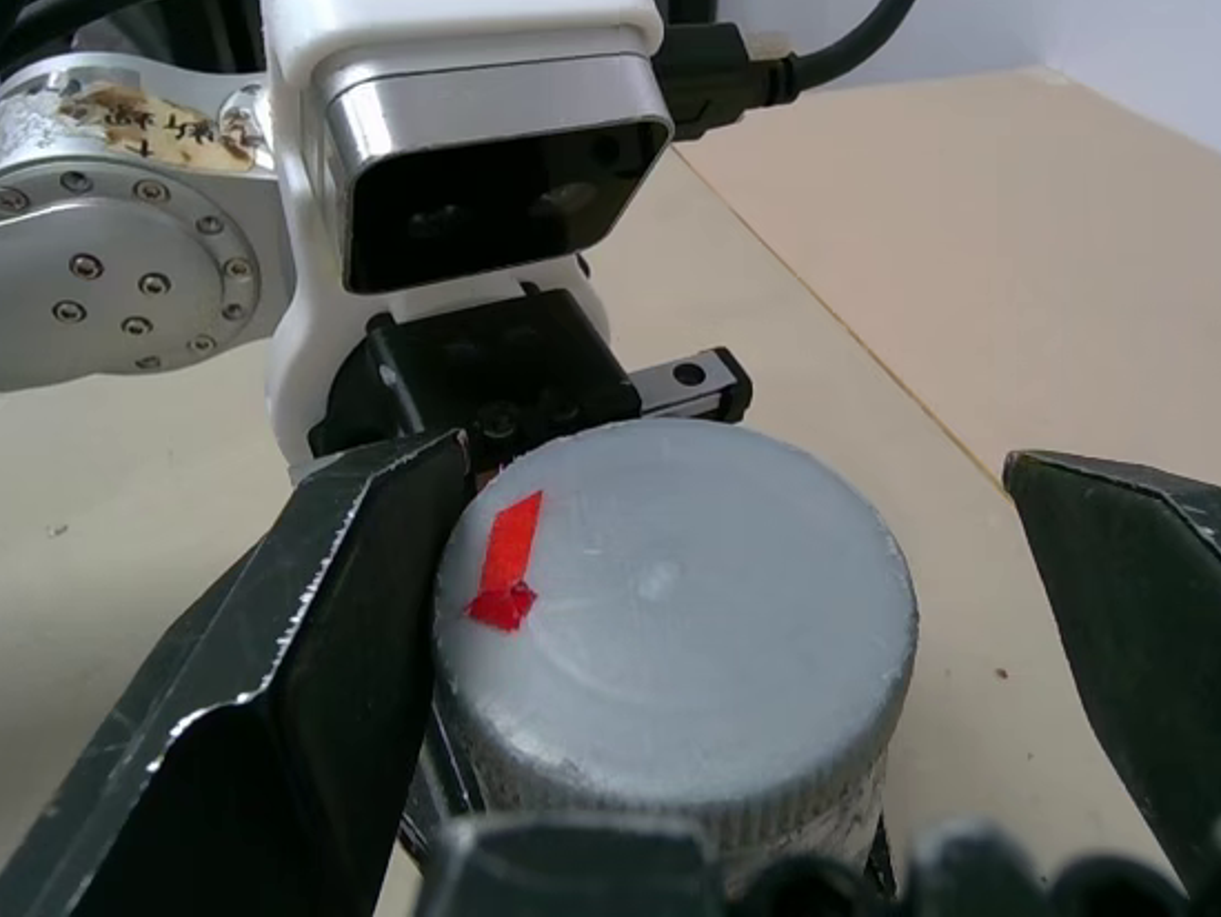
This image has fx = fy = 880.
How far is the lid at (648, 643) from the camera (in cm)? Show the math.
Real size ≈ 4.2 cm
Edges: (433, 621), (910, 671)
Size in pixels = √((910 - 433)² + (671 - 621)²) = 480 px
Depth = focal length × real size / size in pixels = 880 × 4.2 / 480 = 7.7 cm
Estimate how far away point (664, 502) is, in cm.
8.9
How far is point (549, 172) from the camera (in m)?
0.110
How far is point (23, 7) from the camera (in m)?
0.118
